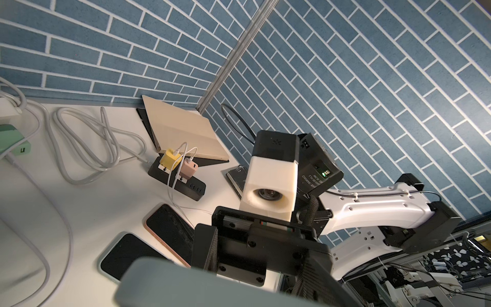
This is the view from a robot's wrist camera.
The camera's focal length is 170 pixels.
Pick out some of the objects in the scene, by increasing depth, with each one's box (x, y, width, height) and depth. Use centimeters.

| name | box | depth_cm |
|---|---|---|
| smartphone | [98, 233, 71, 50] | 32.2 |
| smartphone | [144, 204, 50, 63] | 39.2 |
| white cable | [0, 100, 150, 85] | 43.5 |
| yellow charger | [160, 149, 22, 22] | 43.8 |
| pink charger | [180, 158, 18, 22] | 46.0 |
| black power strip | [148, 157, 58, 44] | 48.2 |
| beige notebook | [142, 95, 87, 66] | 60.4 |

